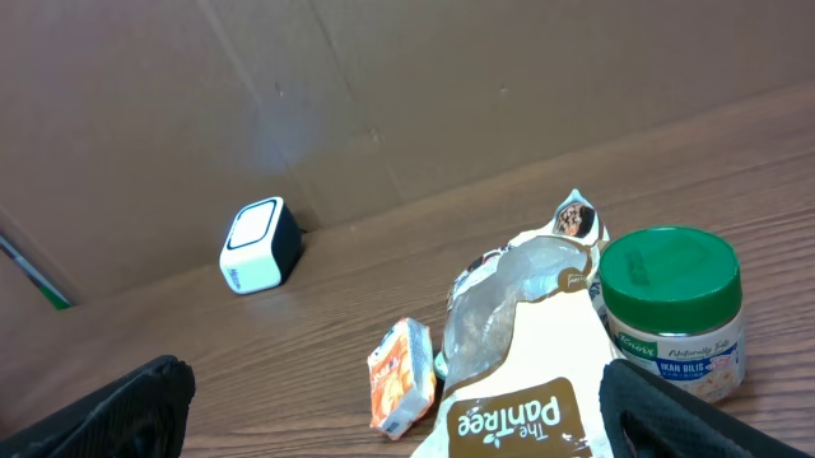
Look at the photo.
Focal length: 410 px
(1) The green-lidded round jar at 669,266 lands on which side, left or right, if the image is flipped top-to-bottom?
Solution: right
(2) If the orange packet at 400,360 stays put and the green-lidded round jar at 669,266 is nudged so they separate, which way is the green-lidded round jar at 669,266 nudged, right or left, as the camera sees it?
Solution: right
